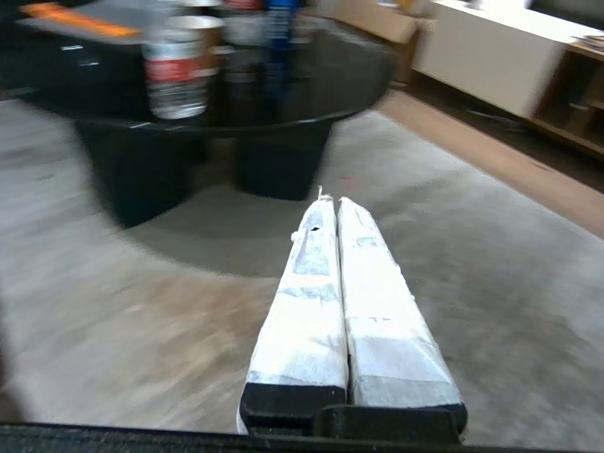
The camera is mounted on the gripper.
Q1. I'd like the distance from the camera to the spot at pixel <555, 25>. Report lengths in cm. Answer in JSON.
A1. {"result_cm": 163.8}

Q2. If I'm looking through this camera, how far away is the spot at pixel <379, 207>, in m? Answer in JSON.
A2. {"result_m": 1.234}

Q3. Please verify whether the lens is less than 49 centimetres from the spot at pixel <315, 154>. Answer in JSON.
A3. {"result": false}

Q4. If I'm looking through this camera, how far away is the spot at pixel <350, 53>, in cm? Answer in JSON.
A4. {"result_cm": 99.5}

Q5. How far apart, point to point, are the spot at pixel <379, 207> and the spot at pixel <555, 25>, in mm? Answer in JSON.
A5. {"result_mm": 1149}

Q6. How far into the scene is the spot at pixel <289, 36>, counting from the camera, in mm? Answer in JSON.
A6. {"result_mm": 936}

